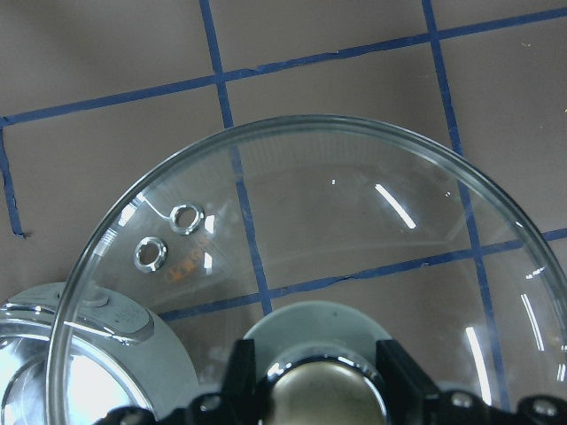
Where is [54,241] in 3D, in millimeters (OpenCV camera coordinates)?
(-248, 33, 433)

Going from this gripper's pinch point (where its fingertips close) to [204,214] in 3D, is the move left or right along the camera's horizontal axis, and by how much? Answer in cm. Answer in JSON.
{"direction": "left", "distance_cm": 6.4}

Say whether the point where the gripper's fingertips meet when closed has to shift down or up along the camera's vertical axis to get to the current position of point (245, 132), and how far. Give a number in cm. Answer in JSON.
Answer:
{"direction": "up", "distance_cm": 9.8}

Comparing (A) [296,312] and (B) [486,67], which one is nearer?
(A) [296,312]

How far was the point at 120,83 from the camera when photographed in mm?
435

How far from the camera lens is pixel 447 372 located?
0.441 meters

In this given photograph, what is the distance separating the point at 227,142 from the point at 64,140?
311mm

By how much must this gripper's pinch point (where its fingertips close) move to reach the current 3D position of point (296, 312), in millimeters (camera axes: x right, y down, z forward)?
(-8, -19, 1)

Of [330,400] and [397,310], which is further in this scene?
[397,310]

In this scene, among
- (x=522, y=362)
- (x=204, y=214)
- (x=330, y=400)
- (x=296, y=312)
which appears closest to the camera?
(x=330, y=400)

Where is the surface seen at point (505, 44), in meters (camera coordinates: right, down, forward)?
(0.236, -0.180, 0.444)

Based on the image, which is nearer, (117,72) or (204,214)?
(204,214)

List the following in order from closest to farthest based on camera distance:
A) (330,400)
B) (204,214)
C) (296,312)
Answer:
(330,400) → (296,312) → (204,214)

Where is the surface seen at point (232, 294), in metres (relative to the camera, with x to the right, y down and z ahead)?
(-0.060, 0.090, 0.434)

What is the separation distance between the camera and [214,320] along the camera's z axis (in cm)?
43.1

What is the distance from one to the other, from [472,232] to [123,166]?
37.5 cm

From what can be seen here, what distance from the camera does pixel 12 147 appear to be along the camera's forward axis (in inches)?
17.02

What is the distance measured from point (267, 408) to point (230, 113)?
0.354 m

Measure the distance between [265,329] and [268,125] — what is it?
9.8cm

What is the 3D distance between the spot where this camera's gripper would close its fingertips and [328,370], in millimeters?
27

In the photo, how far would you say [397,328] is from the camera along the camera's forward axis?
0.440 metres

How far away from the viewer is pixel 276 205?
0.399 metres

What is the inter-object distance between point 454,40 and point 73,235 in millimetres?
460

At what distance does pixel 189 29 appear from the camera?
43.7cm

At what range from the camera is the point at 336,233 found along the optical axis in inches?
16.60

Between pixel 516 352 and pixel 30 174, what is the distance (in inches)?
21.58

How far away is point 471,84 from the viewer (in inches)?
17.43
